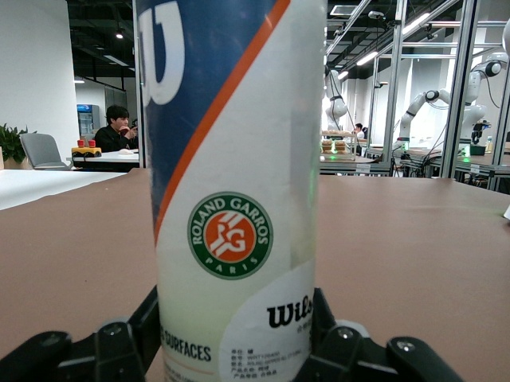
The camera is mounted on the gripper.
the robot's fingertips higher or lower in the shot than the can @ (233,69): lower
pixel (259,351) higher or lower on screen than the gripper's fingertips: lower
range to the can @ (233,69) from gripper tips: 4.9 in
